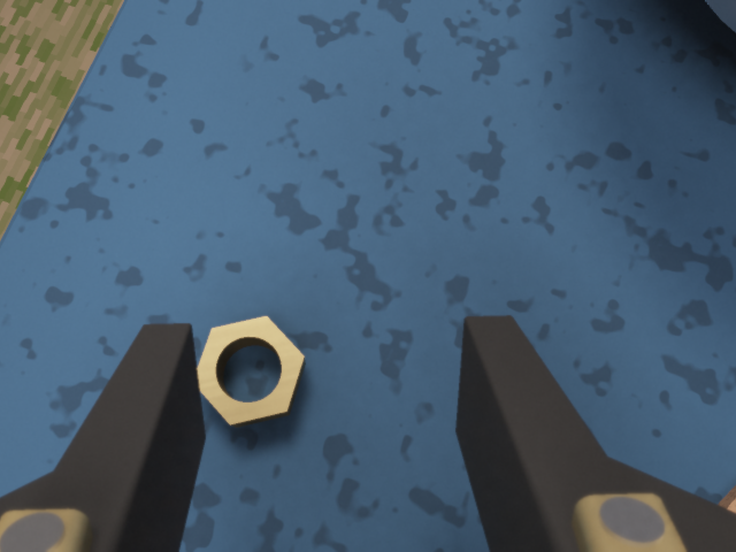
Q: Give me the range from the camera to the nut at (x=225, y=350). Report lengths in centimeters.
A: Around 13.3 cm.
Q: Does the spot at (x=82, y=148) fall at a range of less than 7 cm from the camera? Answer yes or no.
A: No.
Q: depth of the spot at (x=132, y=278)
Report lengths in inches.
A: Around 5.7 in.
